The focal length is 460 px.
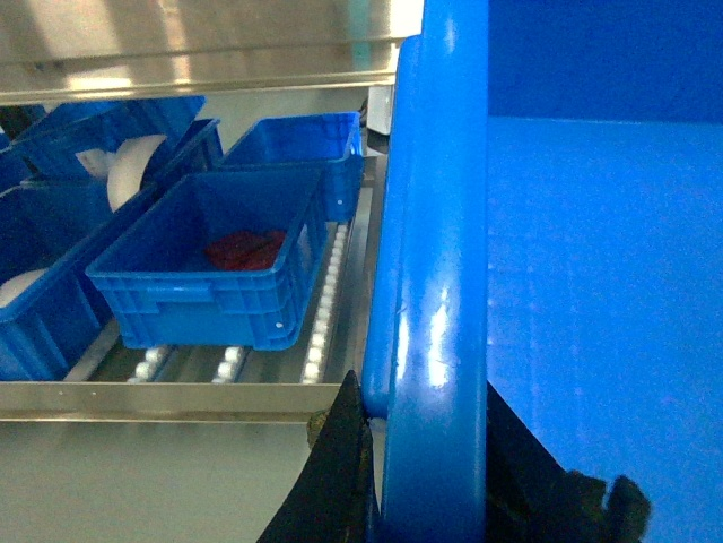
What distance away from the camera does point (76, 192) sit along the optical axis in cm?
107.7

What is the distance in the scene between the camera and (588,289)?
9.60 inches

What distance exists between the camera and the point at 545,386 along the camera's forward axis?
0.738 ft

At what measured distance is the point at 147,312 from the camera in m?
0.773

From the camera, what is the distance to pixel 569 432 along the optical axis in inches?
8.42

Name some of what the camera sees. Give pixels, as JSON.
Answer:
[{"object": "blue box", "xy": [205, 284]}]

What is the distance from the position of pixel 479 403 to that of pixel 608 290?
20.5cm

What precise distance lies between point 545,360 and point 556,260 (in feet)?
0.187

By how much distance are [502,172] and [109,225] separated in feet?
2.764

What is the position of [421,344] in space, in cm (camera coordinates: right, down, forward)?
(0.8, 1.0, 7.5)

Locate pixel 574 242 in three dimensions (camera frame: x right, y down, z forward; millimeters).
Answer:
(113, -21, 254)

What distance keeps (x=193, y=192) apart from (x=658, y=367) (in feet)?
3.429

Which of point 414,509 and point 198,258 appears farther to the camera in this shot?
point 198,258

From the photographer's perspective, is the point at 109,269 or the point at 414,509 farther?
the point at 109,269

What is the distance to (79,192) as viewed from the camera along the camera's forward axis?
107.7 cm

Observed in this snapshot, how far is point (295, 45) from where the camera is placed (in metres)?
0.393

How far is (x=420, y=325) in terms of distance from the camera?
0.076 m

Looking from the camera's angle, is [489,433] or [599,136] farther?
[599,136]
